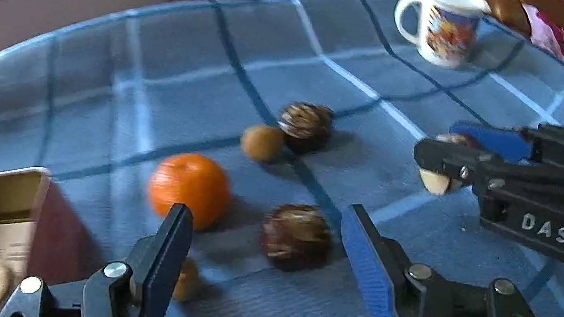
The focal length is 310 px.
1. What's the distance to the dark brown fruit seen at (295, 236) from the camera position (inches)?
5.7 in, roughly.
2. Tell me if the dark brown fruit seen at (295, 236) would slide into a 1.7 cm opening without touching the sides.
no
